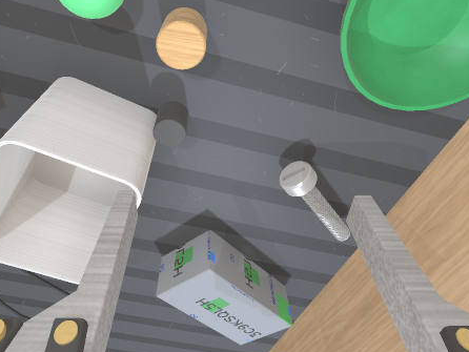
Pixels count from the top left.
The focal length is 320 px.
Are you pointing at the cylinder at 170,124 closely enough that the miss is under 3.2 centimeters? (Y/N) N
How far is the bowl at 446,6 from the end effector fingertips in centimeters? approximately 20.5 centimeters
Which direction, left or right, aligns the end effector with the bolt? right
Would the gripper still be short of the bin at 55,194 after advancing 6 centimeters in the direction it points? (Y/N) Y
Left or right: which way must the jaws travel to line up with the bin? left
